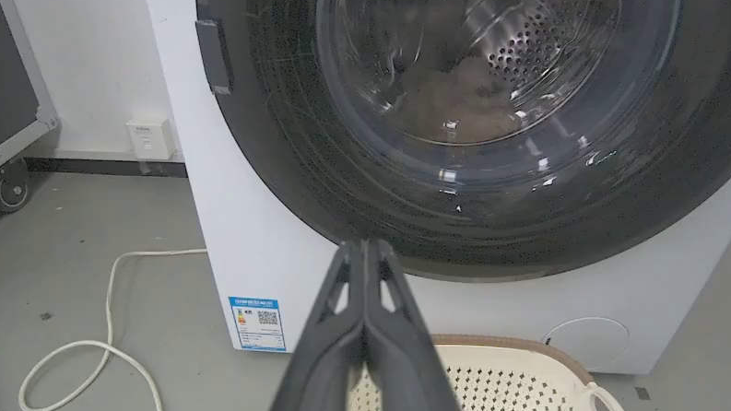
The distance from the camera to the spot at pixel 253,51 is 0.398 metres.
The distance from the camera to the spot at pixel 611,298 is 0.550 metres.
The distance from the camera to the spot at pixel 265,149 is 0.445 metres.
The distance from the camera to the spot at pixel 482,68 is 0.452 metres.
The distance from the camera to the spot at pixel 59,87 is 1.088 metres.
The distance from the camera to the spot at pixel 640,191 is 0.417 metres.
